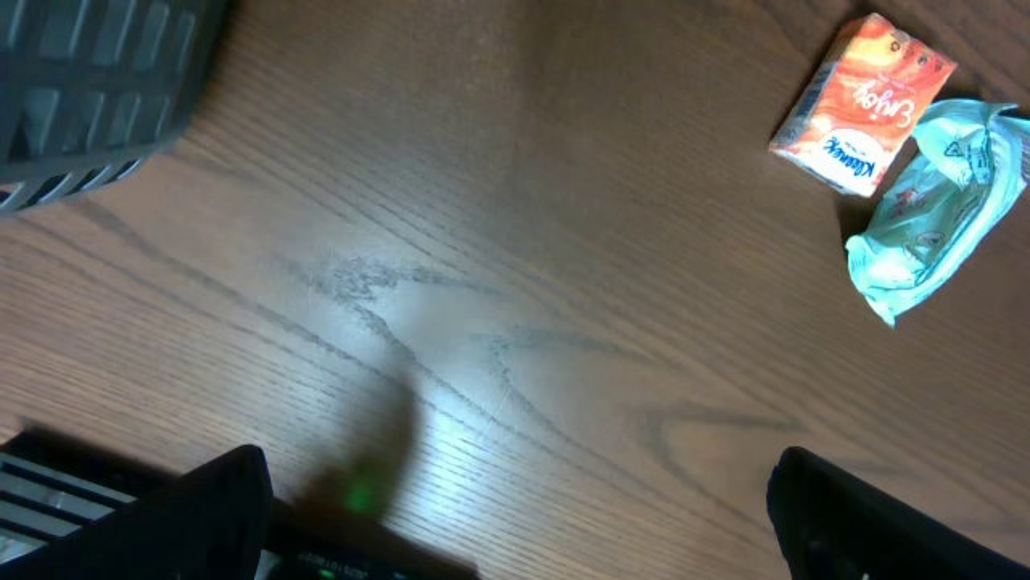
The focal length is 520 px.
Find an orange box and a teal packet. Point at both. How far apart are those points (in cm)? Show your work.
Orange box: pixel (881, 74), depth ≈ 25.2 cm
Teal packet: pixel (956, 190), depth ≈ 26.6 cm
Difference in the image plane ≈ 7.3 cm
Depth difference = 26.6 − 25.2 = 1.4 cm
Total distance = √(difference in the image plane² + depth difference²) = √(7.3² + 1.4²) = 7.4 cm
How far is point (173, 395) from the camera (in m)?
0.322
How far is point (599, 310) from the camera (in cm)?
31.3
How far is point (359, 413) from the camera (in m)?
0.329
